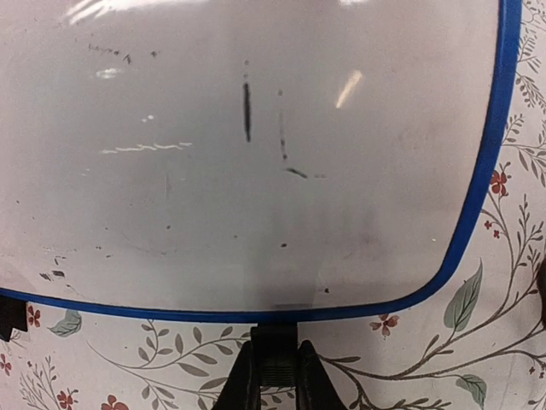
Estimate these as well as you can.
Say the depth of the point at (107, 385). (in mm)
105 millimetres
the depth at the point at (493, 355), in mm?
96 millimetres
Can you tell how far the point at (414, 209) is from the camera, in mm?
70 millimetres
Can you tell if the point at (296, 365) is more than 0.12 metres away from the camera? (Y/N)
N
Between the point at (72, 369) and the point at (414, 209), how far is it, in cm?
16.8 centimetres
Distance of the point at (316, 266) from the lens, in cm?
8.6 centimetres
